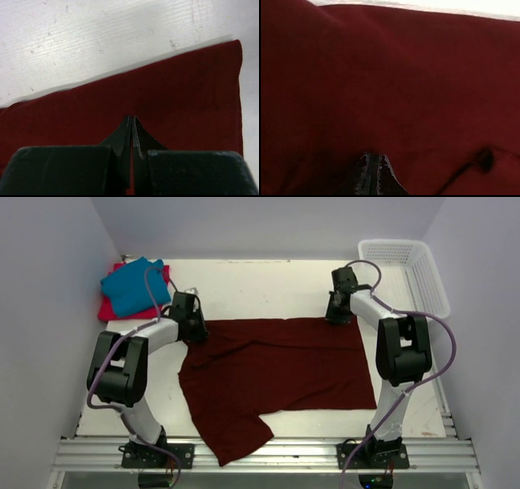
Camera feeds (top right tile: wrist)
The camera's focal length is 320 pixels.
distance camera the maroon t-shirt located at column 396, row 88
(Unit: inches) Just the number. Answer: 5.7
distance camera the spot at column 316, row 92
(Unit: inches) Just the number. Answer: 5.2
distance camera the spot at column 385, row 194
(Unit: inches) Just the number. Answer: 3.8
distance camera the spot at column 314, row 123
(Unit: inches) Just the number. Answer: 5.4
